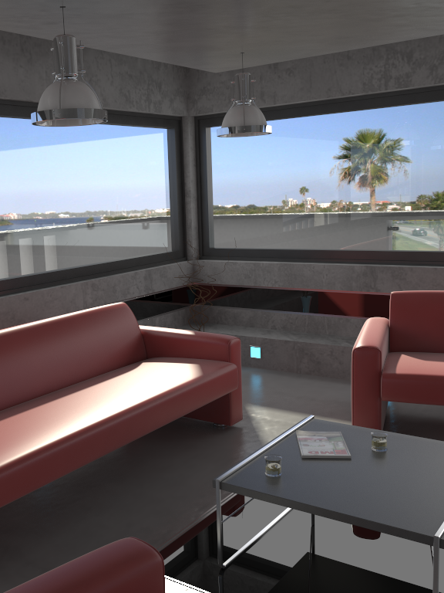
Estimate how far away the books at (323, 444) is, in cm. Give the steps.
Opposite edges: (298, 445), (346, 445)
Real size ≈ 24.1 cm
Size in pixels = 346 - 298 = 48 px
Focal length ≈ 680 px
Distance = focal length · real size / size in pixels = 680 · 24.1 / 48 = 341.4 cm
